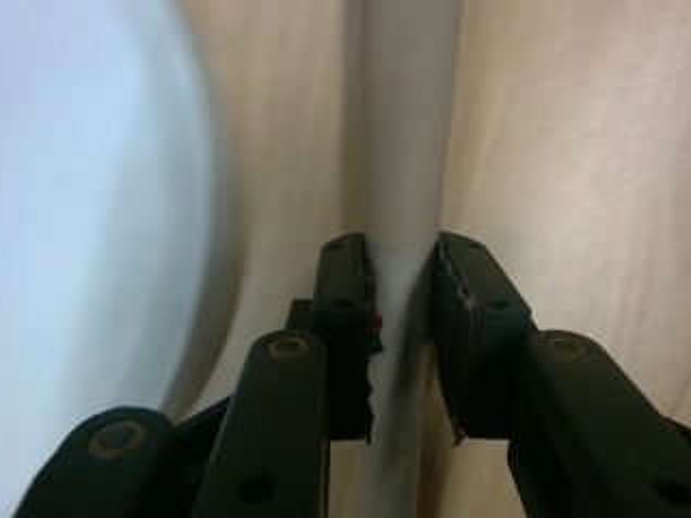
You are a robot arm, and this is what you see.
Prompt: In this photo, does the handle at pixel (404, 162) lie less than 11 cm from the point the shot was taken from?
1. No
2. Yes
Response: 2.

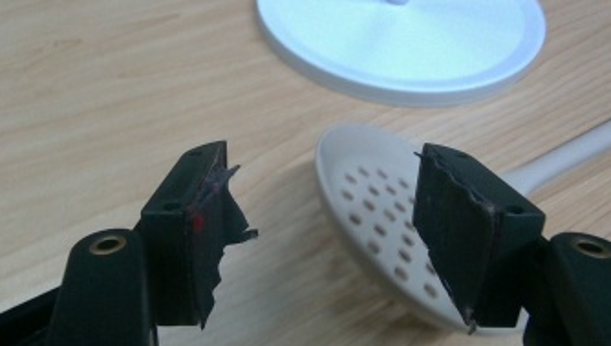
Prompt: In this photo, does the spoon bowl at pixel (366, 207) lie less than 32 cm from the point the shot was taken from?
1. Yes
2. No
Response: 1.

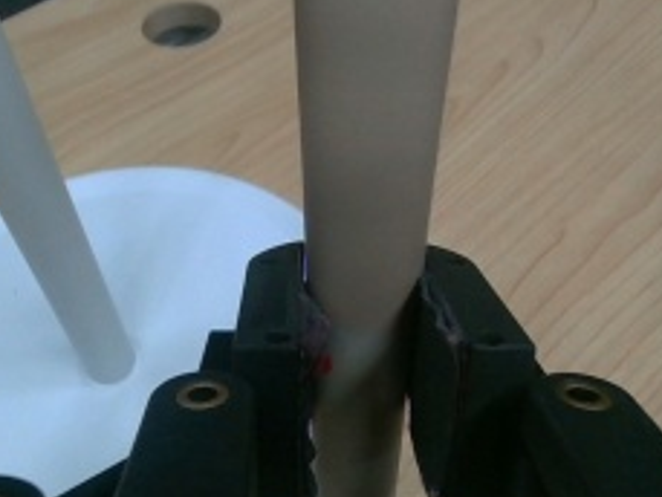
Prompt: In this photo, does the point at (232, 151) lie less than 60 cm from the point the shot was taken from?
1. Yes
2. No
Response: 1.

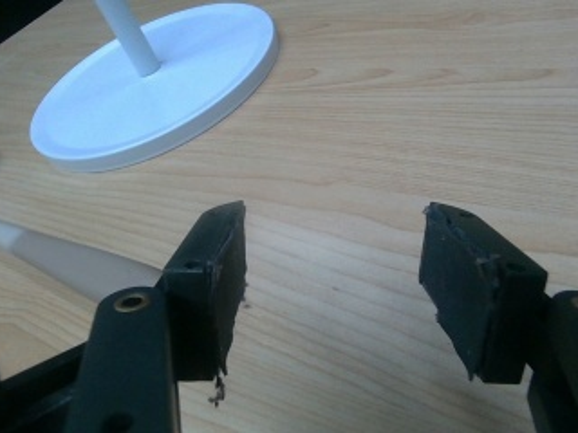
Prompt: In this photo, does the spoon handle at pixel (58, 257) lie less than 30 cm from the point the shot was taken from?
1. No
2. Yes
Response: 2.

